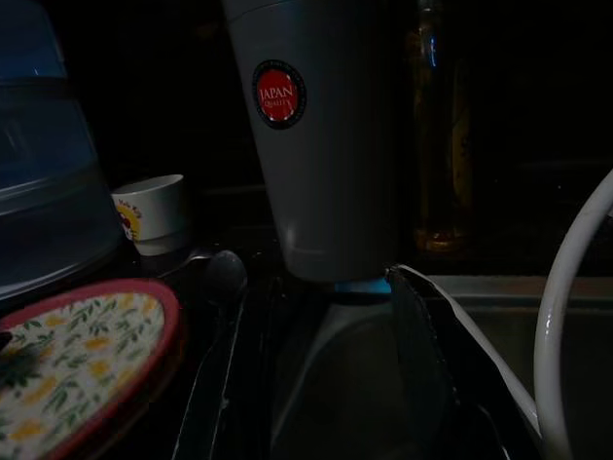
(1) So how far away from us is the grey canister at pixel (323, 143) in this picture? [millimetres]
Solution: 286 mm
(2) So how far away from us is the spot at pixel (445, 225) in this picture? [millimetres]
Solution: 346 mm
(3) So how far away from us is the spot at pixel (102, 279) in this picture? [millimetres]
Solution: 424 mm
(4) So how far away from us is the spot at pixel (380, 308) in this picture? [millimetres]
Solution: 326 mm
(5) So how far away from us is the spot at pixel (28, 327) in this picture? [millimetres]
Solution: 310 mm
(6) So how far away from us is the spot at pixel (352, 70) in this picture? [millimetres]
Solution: 271 mm
